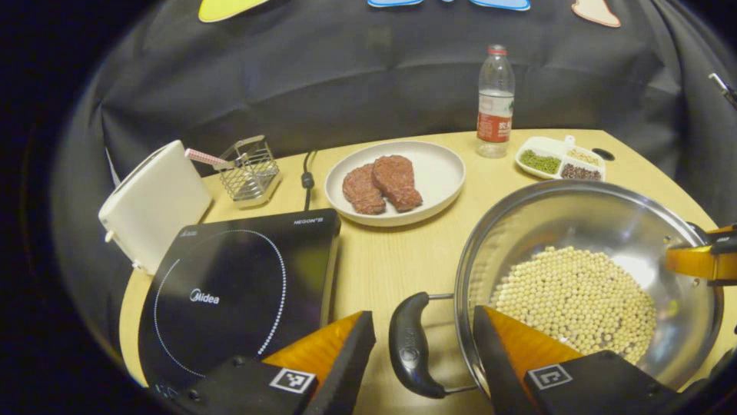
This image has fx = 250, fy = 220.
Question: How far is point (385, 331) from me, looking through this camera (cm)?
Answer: 19.7 centimeters

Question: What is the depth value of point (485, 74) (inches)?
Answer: 12.4 inches

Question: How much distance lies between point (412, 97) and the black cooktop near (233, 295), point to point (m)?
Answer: 0.492 meters

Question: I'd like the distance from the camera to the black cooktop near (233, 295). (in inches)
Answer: 7.7 inches

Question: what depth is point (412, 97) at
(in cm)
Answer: 46.1 centimeters

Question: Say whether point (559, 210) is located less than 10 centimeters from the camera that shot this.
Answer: No

